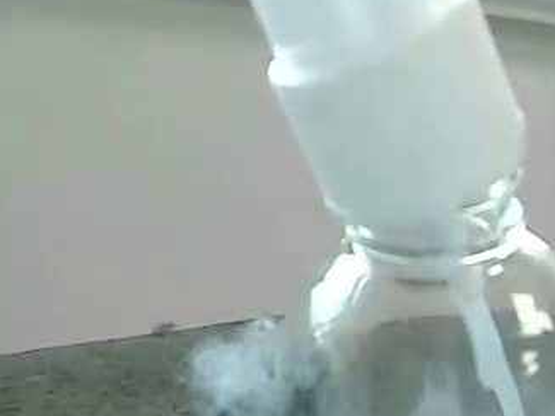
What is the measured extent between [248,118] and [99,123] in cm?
9.1

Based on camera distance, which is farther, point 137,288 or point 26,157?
point 137,288

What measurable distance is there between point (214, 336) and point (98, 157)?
0.475ft

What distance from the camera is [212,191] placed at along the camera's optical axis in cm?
50.2

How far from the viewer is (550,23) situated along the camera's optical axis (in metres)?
0.575

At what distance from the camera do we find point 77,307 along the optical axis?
0.491 m

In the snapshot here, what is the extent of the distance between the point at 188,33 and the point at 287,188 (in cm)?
12.3

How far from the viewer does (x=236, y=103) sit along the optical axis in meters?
0.487

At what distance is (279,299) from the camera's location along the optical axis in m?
0.554

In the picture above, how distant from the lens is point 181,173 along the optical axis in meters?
0.488

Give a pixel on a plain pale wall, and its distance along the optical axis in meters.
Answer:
[28,169], 0.447 meters

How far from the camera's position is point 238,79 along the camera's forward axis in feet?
1.580

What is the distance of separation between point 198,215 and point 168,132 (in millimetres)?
60

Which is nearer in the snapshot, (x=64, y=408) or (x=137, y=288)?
(x=64, y=408)

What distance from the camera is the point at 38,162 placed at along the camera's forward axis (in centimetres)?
44.8

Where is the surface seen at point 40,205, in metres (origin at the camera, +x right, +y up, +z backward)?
(-0.133, 0.001, -0.457)

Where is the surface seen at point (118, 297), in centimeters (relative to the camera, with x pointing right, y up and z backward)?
(-10.0, -5.7, -50.1)
